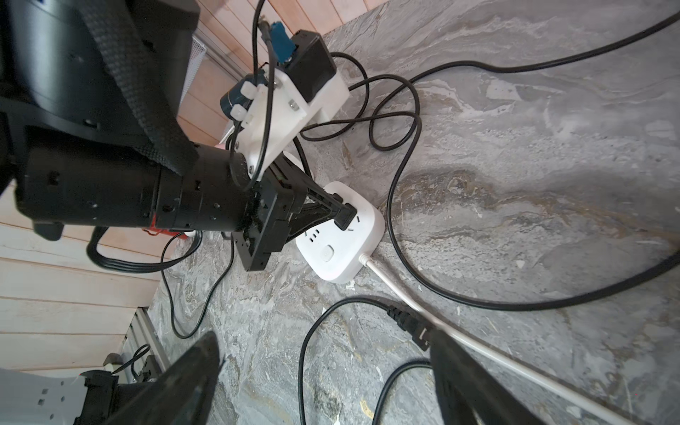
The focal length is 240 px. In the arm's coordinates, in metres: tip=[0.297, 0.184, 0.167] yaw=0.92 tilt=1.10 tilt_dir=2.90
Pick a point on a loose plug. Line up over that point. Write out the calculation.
Loose plug: pixel (406, 323)
Where the gripper would land: (440, 346)
Gap right in the picture ≈ -0.019 m
Gap up in the picture ≈ 0.016 m
Picture right, in the arm's axes = (cos(yaw), sin(yaw)) = (cos(0.92), sin(0.92)) = (0.606, 0.796)
Picture up, in the arm's axes = (-sin(yaw), cos(yaw)) = (-0.796, 0.606)
Move = gap right * picture right + gap up * picture up = -0.019 * (0.606, 0.796) + 0.016 * (-0.796, 0.606) = (-0.024, -0.005) m
Goal = tip + move = (0.297, 0.184) + (-0.024, -0.005) = (0.273, 0.179) m
Distance to move = sqrt((-0.024)^2 + (-0.005)^2) = 0.025 m
Lined up already (within 0.02 m)? 0.025 >= 0.02, so no
